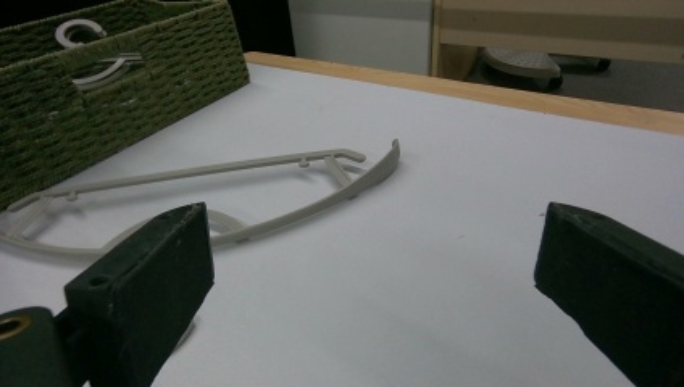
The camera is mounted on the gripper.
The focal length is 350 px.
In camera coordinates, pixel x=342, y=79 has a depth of 20.7in.
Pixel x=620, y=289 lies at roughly 2.7in from the camera.
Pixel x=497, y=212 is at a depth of 11.1in.
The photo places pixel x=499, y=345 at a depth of 7.9in.
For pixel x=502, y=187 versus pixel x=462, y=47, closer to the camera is pixel x=502, y=187.
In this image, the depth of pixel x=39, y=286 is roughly 10.9in.
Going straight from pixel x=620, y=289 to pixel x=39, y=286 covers 14.3in.
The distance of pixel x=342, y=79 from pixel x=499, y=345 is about 16.7in.
